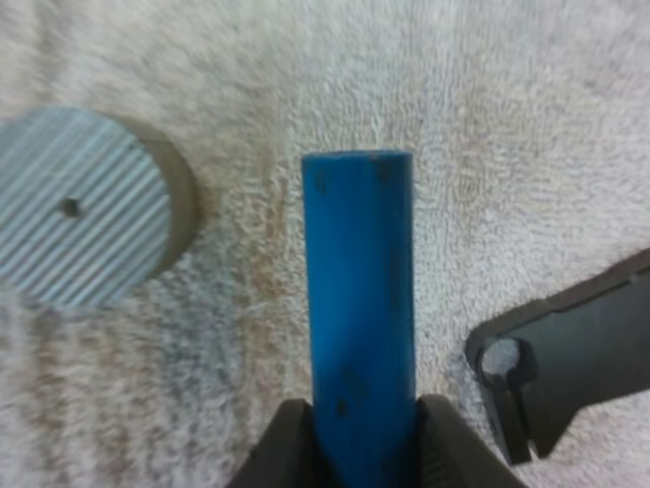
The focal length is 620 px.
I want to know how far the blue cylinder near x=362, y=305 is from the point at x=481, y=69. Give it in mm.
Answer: Approximately 114 mm
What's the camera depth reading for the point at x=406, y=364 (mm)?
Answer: Approximately 86 mm
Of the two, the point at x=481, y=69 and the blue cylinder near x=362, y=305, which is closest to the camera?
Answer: The blue cylinder near x=362, y=305
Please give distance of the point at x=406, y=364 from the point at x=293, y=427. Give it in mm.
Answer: Approximately 18 mm
